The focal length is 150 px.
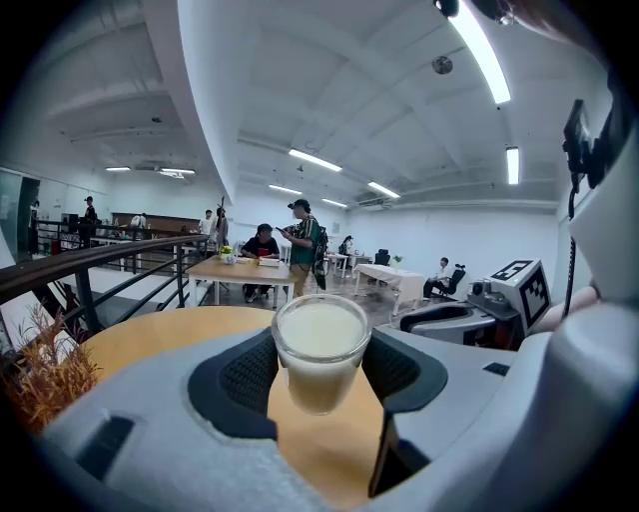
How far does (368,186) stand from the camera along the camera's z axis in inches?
204.24

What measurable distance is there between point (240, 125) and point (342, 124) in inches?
92.67

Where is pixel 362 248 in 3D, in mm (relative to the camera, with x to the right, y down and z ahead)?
(1957, -214, 6777)

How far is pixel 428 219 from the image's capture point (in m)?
4.473

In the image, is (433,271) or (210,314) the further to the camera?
(433,271)

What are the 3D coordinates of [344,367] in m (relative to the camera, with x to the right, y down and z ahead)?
(0.014, 0.063, 0.071)

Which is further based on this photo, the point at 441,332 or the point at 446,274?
the point at 446,274

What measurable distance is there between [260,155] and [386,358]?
5196mm

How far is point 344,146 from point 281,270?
3.560m

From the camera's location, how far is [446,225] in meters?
3.936

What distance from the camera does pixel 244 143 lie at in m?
3.153

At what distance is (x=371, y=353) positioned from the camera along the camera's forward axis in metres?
0.078

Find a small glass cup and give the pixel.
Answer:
[320, 350]

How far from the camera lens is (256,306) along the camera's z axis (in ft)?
7.368

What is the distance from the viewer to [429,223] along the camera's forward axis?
4.431 m

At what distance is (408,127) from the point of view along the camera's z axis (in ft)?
7.636

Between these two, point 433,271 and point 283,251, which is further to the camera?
point 283,251

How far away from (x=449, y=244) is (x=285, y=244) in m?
5.796
